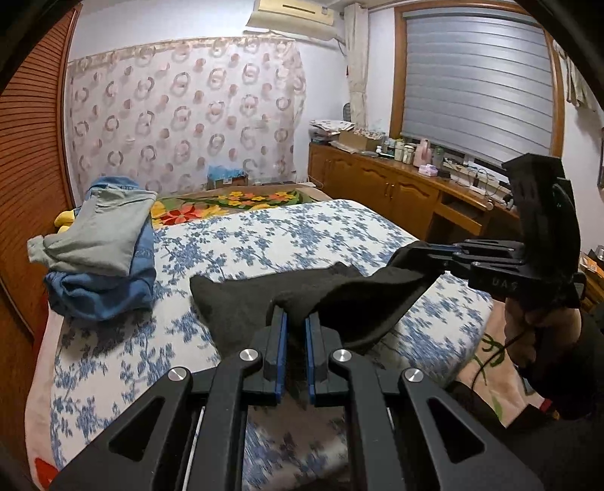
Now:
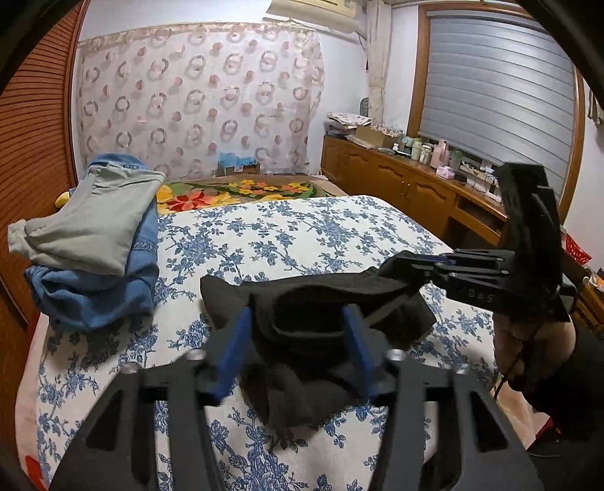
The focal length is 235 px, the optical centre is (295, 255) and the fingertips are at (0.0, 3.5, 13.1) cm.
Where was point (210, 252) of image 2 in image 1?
[199, 257]
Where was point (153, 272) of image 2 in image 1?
[151, 274]
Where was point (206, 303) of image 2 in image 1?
[195, 298]
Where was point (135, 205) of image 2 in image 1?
[134, 220]
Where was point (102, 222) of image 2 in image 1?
[108, 235]
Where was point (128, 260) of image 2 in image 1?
[132, 264]
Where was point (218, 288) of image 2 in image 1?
[205, 285]
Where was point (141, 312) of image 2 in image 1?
[142, 307]
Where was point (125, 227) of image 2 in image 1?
[128, 239]
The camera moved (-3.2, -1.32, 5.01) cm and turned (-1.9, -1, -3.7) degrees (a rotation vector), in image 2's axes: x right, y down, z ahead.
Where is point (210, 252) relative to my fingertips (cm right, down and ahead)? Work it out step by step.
In image 1: (199, 257)
Lens distortion: small
Corrected for the turn = (199, 257) rotated by (1.9, 1, 3.7) degrees = (204, 243)
Disparity in y = 243 - 252 = -9 px, too small to triangulate
Depth by eye: about 30.7 cm
Right of the camera: about -11.7 cm
Down from the camera: about -0.4 cm
Offset = (right, down, depth) - fingertips = (-11.7, -0.4, 30.7) - (0.0, 3.5, 13.1) = (-11.7, -3.9, 17.6) cm
Between the fingers? no
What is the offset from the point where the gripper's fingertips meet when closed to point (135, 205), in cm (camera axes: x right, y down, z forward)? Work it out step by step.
In image 1: (134, 220)
Lens distortion: too large to triangulate
Depth by eye: about 20.5 cm
Right of the camera: about -17.2 cm
Down from the camera: about -5.4 cm
Offset = (right, down, depth) - fingertips = (-17.2, -5.4, 20.5) - (0.0, 3.5, 13.1) = (-17.2, -8.9, 7.4) cm
Between the fingers? no
